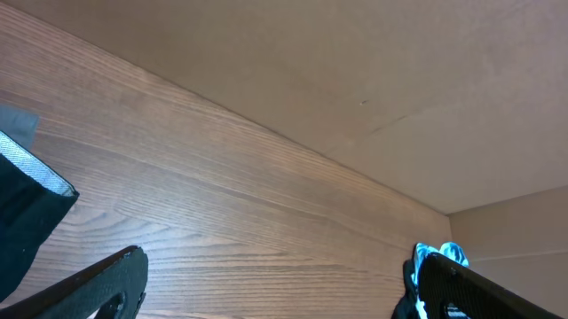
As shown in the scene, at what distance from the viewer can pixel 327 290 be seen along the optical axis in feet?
2.059

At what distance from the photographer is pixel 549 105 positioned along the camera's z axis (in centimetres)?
52.8

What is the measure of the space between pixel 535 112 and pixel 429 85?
241mm

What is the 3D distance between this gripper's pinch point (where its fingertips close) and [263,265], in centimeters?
48.2

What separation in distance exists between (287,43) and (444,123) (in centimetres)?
37.6

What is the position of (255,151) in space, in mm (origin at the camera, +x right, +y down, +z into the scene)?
(-63, -18, 614)

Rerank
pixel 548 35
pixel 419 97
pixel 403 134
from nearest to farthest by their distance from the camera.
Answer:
pixel 548 35 → pixel 419 97 → pixel 403 134

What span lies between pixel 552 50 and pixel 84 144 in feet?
2.292

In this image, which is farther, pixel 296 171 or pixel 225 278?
pixel 296 171

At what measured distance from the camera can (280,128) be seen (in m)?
0.645

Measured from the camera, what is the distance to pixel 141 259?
9.4cm

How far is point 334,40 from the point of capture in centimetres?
42.2

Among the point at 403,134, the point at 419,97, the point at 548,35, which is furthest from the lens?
the point at 403,134

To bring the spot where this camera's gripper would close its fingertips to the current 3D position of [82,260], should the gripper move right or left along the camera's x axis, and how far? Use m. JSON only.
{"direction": "left", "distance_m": 0.269}

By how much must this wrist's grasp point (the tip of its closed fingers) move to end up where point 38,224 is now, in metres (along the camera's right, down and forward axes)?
(-0.233, 0.027, 0.175)

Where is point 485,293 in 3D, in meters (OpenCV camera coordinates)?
(0.046, 0.031, 0.066)

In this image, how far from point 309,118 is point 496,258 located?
2.767 ft

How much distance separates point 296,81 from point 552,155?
66.4 cm

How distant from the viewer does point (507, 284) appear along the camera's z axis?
0.904 m

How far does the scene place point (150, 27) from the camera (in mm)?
425

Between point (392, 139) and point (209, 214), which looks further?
point (392, 139)

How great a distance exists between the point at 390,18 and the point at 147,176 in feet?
1.411

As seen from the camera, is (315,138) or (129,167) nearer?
(129,167)

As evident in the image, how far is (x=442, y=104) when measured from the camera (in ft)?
1.764

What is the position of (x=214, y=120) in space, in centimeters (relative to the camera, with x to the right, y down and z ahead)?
(-14.0, -8.0, 57.3)

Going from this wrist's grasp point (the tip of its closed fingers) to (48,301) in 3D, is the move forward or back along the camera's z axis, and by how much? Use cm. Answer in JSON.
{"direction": "back", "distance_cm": 3.7}

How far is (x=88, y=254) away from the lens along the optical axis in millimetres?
385
